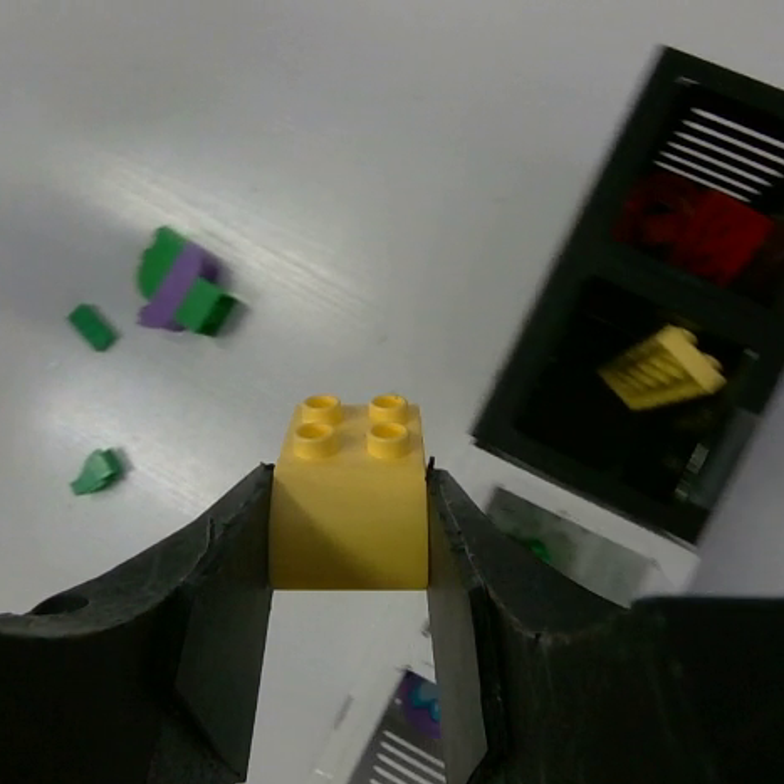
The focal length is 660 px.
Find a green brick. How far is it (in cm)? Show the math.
Location: (205, 309)
Edges: (191, 329), (218, 287)
Size in pixels = sqrt((218 - 191)**2 + (329 - 287)**2) = 50 px
Real size ~ 3.2 cm
Distance = focal length * real size / size in pixels = 660 * 3.2 / 50 = 42.2 cm
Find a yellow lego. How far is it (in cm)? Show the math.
Location: (348, 529)
Edges: (272, 491), (425, 491)
Size in pixels = 425 - 272 = 153 px
Real size ~ 3.1 cm
Distance = focal length * real size / size in pixels = 660 * 3.1 / 153 = 13.4 cm
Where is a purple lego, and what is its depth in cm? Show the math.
Location: (195, 264)
Edges: (156, 328), (206, 253)
Size in pixels = sqrt((206 - 156)**2 + (328 - 253)**2) = 90 px
Real size ~ 5.8 cm
Distance = focal length * real size / size in pixels = 660 * 5.8 / 90 = 42.5 cm
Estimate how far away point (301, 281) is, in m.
0.436
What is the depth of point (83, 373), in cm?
45.9
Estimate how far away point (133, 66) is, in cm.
45.6
